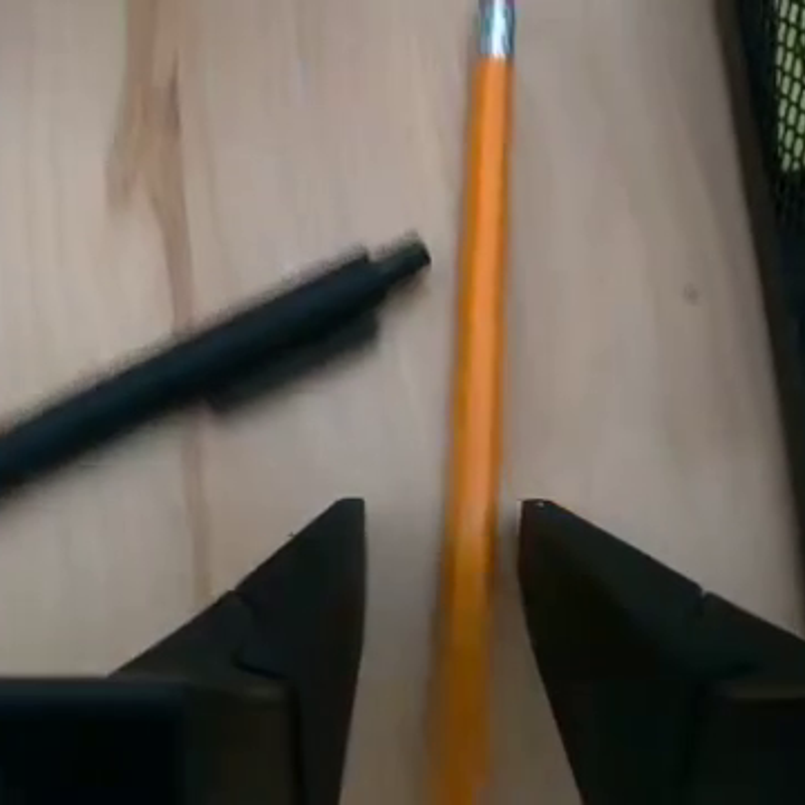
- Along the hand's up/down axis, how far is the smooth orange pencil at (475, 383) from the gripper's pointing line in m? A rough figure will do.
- Jog 0.02 metres up.
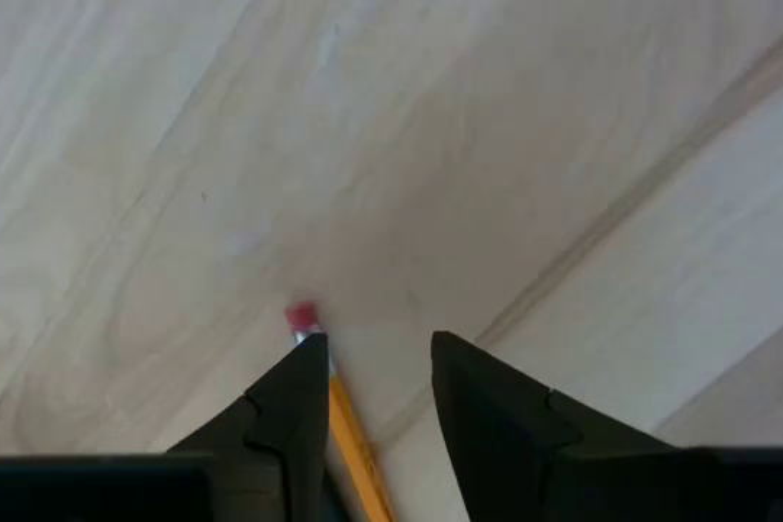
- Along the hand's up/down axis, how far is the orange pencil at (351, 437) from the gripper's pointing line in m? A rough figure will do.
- Jog 0.03 metres down.
